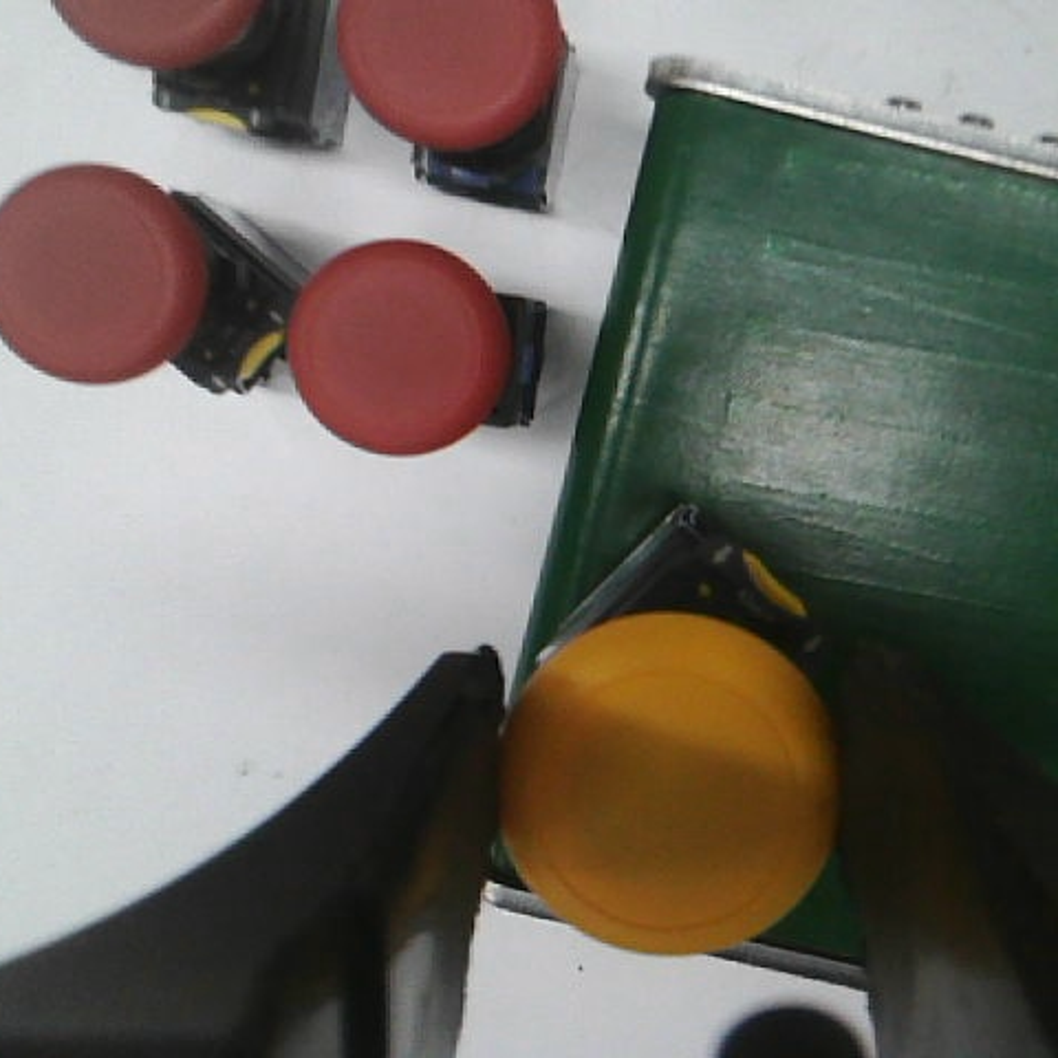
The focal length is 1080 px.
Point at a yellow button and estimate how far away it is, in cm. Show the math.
Location: (668, 783)
Edges: (668, 613), (668, 953)
Size in the image = 953 - 613 = 340 px
Real size: about 3.7 cm
Depth = focal length * real size / size in the image = 1080 * 3.7 / 340 = 11.8 cm
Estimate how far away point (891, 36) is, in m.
0.255
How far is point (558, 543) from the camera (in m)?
0.200
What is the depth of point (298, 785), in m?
0.271
